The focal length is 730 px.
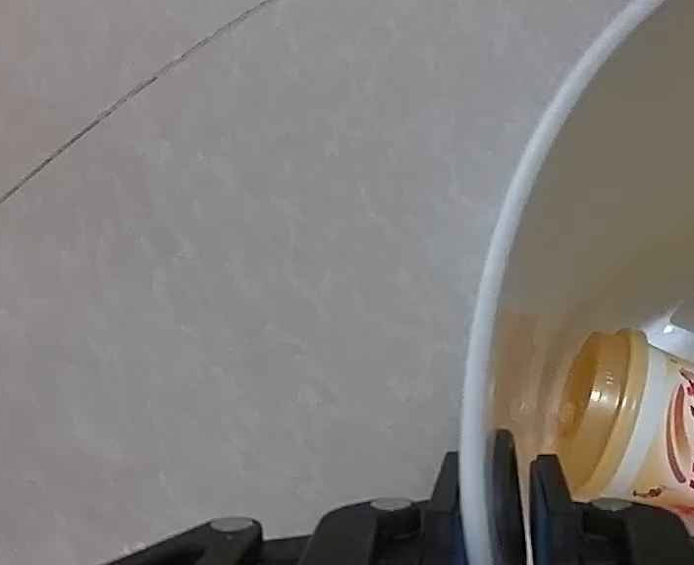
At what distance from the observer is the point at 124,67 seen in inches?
18.77

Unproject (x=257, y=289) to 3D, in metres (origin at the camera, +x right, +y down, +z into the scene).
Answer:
(-0.052, 0.004, 0.420)

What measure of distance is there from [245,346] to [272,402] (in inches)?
1.40

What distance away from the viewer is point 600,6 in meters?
0.403

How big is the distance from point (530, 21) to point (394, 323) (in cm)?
19.9

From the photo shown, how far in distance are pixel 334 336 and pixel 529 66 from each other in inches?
7.57

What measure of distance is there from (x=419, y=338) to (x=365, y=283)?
0.043 metres

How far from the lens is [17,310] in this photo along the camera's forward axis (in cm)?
46.3

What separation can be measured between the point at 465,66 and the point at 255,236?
0.518ft

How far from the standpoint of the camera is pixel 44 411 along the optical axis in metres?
0.445

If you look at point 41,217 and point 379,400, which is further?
point 41,217

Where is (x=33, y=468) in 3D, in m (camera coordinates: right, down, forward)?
(-0.212, 0.117, 0.441)

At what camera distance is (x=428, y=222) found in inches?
15.79

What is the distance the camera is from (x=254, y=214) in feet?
1.407

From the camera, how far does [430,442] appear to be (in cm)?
37.9

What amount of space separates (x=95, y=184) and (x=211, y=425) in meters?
0.178

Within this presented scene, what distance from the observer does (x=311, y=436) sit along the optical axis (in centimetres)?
39.6

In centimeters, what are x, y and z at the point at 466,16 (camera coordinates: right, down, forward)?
(6.8, -16.3, 42.1)

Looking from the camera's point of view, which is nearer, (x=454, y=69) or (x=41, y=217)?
(x=454, y=69)

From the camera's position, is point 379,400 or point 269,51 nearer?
point 379,400

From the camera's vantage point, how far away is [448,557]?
100 mm
